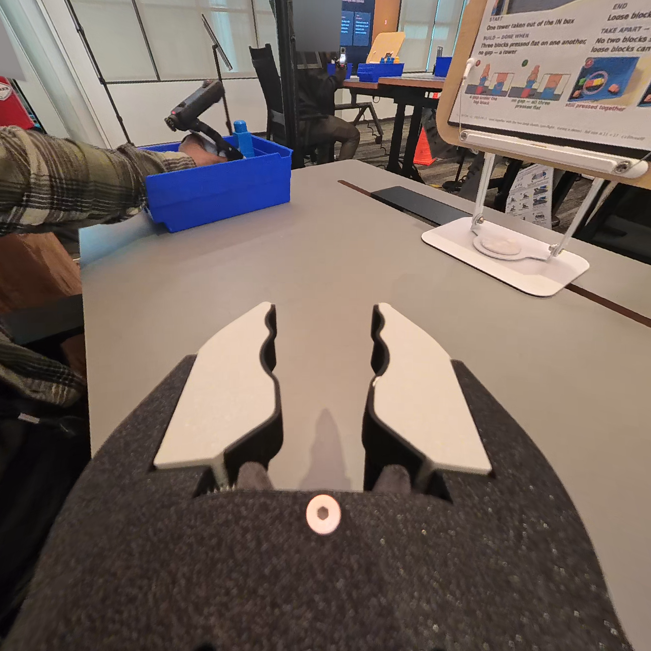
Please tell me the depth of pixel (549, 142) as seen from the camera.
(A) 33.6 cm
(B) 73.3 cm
A
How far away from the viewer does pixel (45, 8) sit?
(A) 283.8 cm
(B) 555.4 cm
A
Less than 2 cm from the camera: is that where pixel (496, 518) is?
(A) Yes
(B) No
B
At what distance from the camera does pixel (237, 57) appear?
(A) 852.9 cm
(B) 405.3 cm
B
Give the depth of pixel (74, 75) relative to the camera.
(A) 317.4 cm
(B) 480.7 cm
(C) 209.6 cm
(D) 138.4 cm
A
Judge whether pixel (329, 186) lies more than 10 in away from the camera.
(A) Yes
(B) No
A
